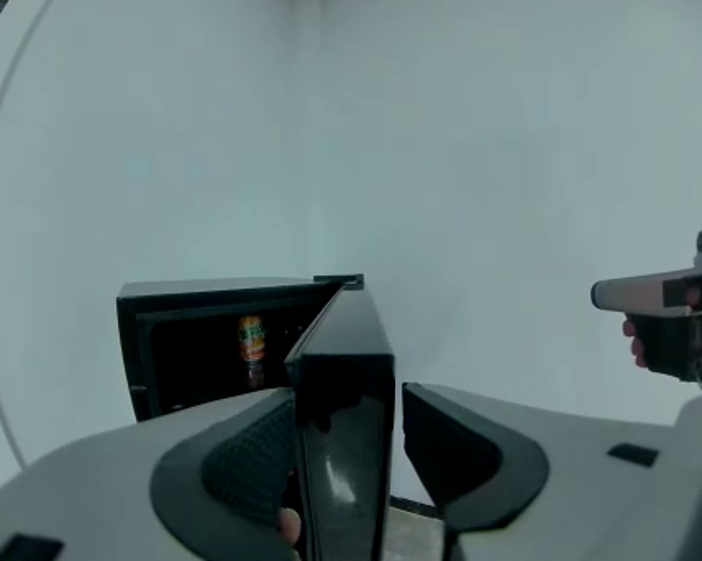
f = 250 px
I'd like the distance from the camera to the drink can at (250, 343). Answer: Roughly 49.4 centimeters.
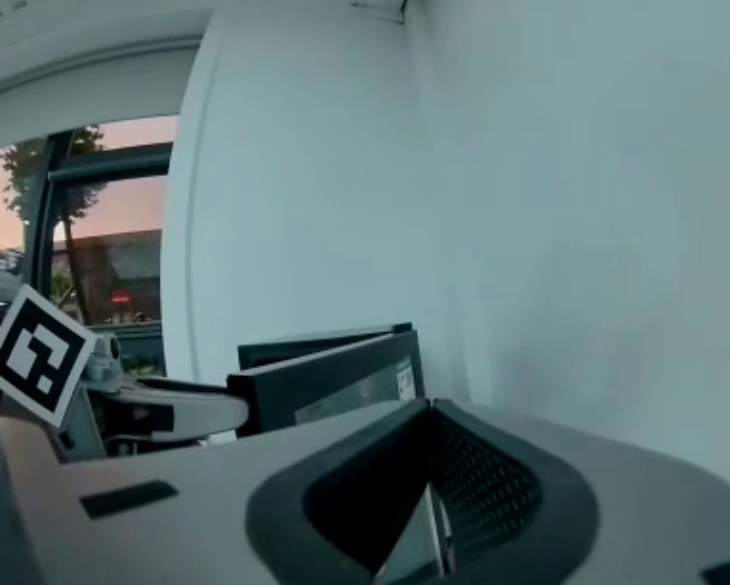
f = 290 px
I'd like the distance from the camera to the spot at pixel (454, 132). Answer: Roughly 94.4 centimeters.
